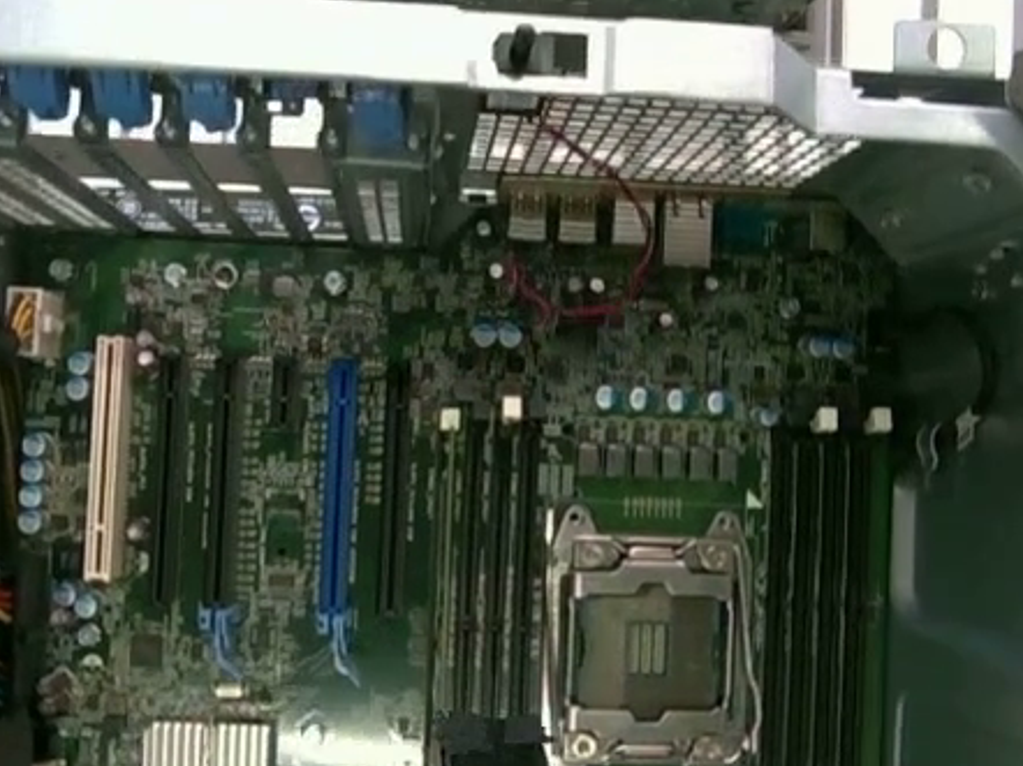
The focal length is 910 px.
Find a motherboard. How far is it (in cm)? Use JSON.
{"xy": [352, 498], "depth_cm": 33.5}
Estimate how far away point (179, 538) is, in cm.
33.2
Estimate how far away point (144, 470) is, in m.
0.333
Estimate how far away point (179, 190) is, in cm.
27.1
